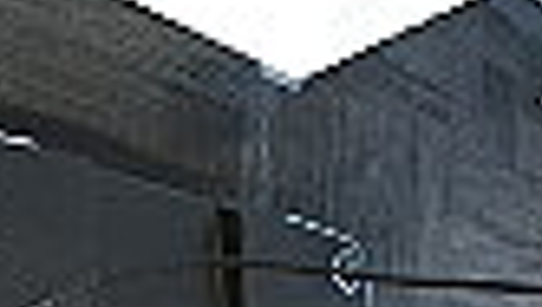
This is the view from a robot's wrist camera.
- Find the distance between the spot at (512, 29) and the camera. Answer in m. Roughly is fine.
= 1.9
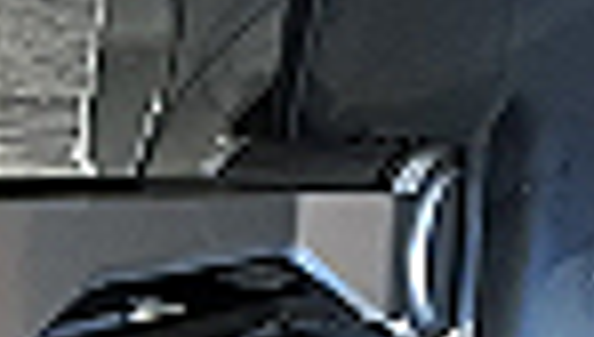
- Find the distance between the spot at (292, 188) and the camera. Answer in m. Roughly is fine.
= 0.3
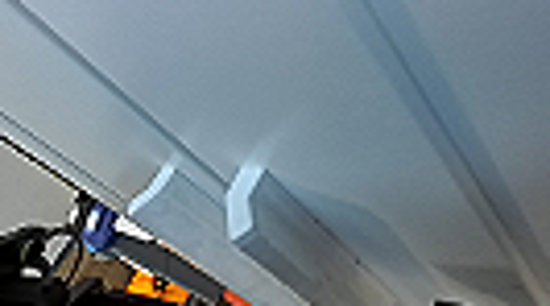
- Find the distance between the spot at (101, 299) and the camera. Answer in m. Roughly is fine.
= 0.3
